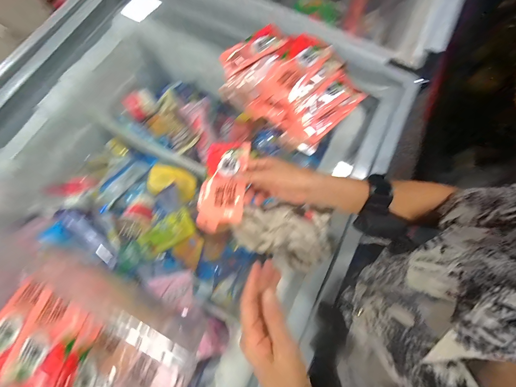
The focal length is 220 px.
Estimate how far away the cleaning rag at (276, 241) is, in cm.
36.9
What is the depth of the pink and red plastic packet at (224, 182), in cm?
36.4
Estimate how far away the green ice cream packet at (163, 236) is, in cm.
50.2
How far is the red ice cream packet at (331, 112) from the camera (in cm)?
44.1
